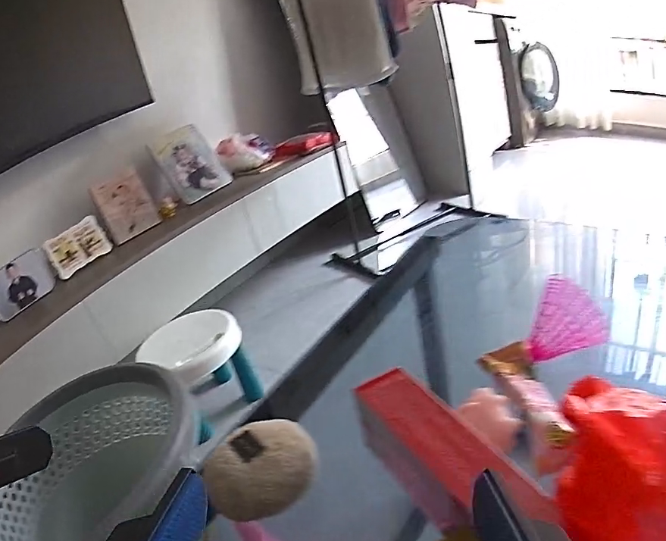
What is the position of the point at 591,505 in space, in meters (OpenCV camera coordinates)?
(0.108, 0.091, 0.152)

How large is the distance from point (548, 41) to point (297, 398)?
3.216 metres

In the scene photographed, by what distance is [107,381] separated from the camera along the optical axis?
0.448 meters

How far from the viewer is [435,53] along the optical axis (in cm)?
168.5

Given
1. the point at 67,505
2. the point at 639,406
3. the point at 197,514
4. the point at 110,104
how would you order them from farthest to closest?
the point at 110,104 > the point at 67,505 > the point at 639,406 > the point at 197,514

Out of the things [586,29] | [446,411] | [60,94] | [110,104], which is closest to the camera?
[446,411]

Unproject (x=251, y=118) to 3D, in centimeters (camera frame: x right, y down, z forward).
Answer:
(-29.9, -58.1, 167.9)

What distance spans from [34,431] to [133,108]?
1.295 meters

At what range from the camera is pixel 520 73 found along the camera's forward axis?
2511 millimetres

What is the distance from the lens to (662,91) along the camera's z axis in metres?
2.549

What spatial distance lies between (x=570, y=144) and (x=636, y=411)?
292.4cm

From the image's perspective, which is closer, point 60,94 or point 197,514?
point 197,514

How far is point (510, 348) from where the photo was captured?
0.334m

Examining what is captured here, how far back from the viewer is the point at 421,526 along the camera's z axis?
238mm

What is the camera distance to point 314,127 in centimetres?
177.4

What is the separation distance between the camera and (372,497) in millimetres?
270

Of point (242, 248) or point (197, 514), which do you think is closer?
point (197, 514)

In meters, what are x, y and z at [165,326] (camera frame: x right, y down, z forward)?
(-0.413, 0.126, 1.095)

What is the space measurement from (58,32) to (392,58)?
0.932m

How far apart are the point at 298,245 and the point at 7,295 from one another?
3.764 feet

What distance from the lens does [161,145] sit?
1.321m

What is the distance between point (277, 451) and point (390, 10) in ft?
4.275

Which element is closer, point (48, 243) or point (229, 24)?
point (48, 243)
